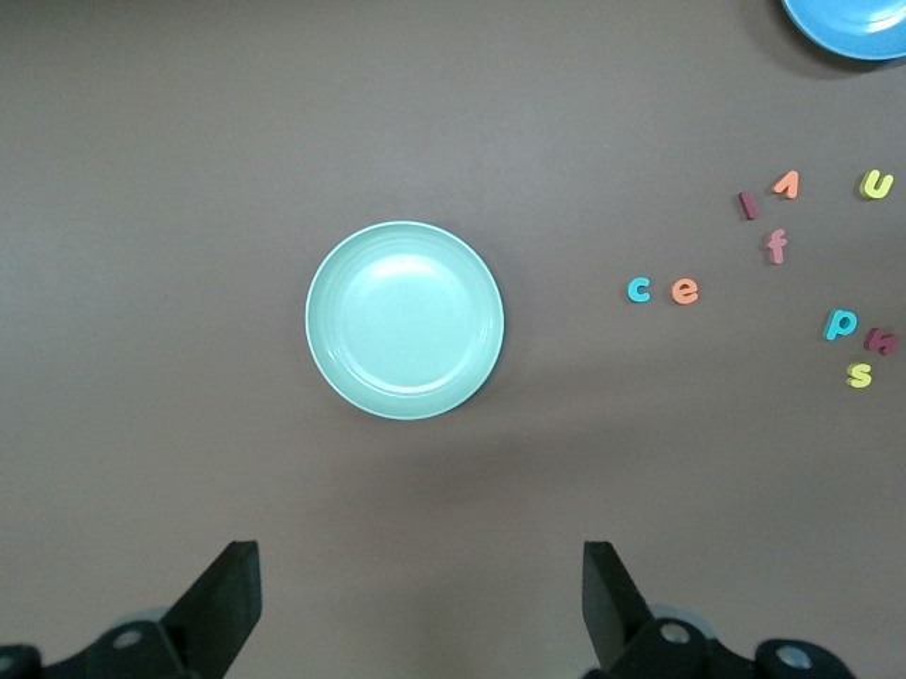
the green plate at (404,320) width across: 199 mm
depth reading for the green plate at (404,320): 560 mm
